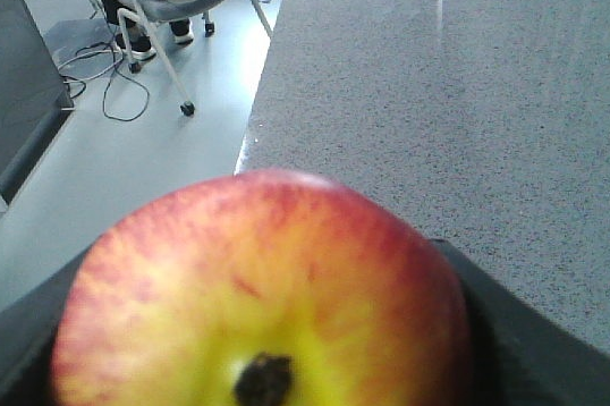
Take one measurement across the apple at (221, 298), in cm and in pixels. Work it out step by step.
Real span: about 6.1 cm
Opposite edges: (68, 298), (464, 298)
Span in pixels = 464 - 68 = 396 px
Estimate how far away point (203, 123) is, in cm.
225.4
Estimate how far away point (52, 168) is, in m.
2.187
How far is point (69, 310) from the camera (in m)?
0.083
